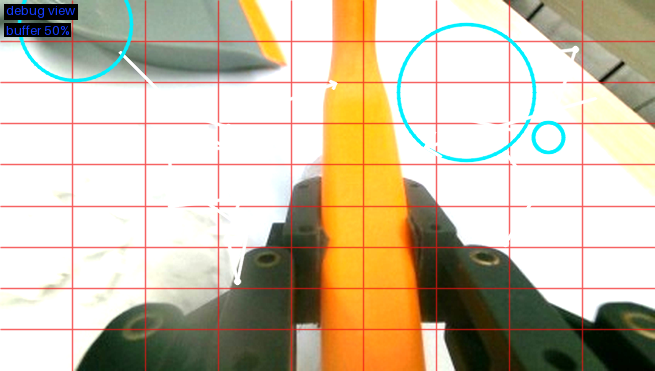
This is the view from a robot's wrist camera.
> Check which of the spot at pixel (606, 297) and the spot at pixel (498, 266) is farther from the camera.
The spot at pixel (606, 297).
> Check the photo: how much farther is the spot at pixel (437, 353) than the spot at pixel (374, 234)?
Around 7.1 cm.
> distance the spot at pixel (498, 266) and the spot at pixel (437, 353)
Around 10.4 cm.
